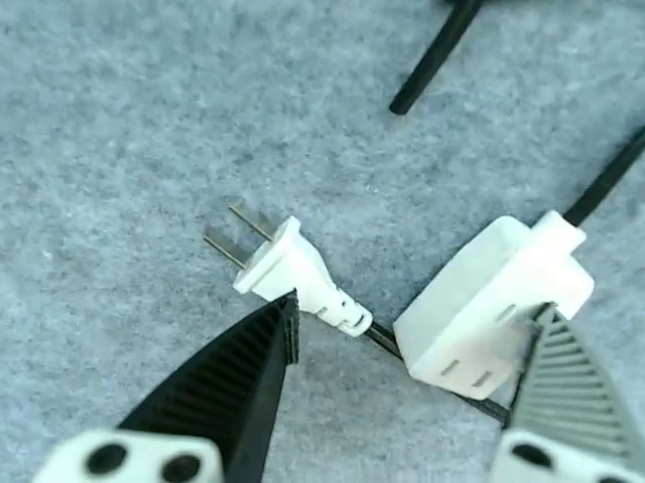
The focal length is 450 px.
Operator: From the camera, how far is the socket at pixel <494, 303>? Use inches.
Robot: The distance from the camera to the socket at pixel <494, 303> is 4.5 inches.
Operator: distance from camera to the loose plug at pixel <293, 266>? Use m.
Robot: The distance between the lens and the loose plug at pixel <293, 266> is 0.124 metres.
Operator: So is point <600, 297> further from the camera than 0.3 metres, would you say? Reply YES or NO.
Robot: NO
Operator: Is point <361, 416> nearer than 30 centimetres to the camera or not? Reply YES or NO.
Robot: YES
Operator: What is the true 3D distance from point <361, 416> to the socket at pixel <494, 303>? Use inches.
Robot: Taking depth into account, point <361, 416> and the socket at pixel <494, 303> are 3.3 inches apart.
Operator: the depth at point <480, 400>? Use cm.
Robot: The distance from the camera to point <480, 400> is 16.1 centimetres.
